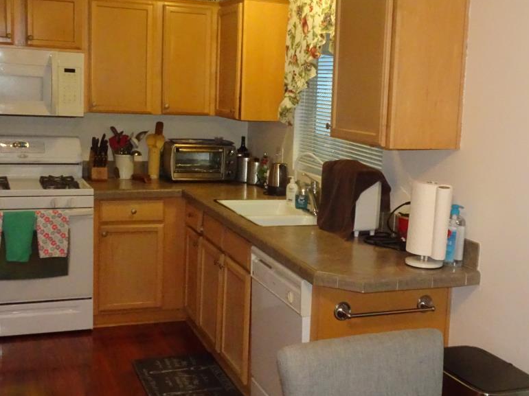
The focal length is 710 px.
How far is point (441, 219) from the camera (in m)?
2.886
